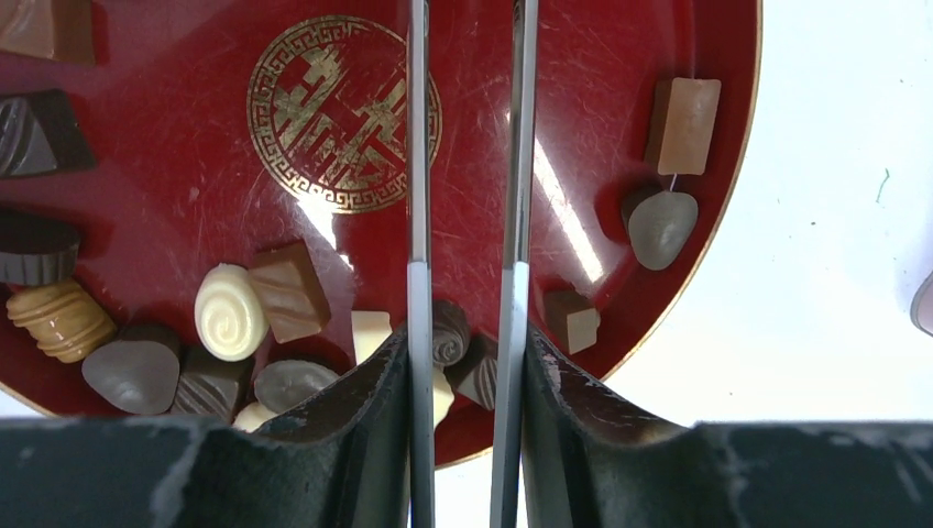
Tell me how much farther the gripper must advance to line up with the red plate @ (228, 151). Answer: 6.2 centimetres.
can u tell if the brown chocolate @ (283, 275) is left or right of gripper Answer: Left.
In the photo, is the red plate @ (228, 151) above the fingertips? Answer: Yes.
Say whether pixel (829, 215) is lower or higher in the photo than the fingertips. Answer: Higher.
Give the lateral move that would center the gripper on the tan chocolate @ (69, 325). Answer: 14.5 centimetres to the left.
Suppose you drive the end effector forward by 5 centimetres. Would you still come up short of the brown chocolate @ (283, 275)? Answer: No.
